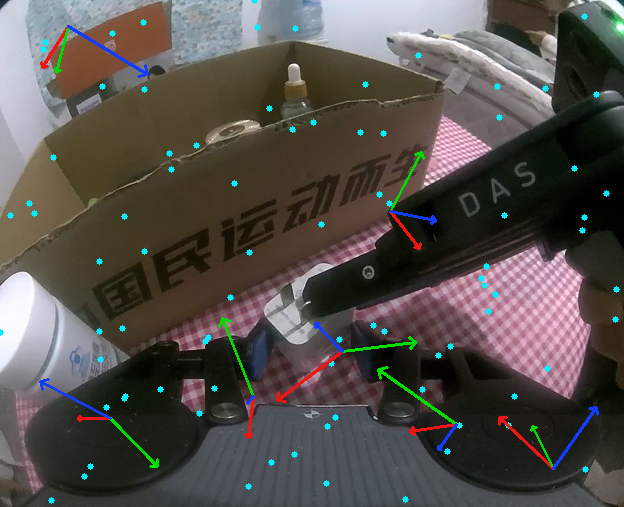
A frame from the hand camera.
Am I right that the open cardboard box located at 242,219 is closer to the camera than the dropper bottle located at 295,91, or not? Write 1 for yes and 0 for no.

1

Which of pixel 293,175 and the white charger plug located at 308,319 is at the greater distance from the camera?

pixel 293,175

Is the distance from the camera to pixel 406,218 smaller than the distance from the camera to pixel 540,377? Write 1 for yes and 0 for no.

1

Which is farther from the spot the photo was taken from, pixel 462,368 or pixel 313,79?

pixel 313,79

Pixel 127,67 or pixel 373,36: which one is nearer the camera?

pixel 127,67

